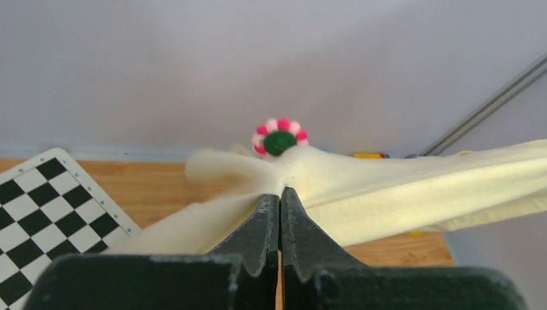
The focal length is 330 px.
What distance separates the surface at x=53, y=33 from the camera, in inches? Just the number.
18.0

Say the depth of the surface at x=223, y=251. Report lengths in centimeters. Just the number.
7.9

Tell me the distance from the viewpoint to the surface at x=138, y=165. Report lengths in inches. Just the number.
27.4

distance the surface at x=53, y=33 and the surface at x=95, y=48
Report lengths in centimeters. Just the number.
5.3

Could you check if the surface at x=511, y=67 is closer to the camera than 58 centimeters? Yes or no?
No

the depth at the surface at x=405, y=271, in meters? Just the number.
0.034

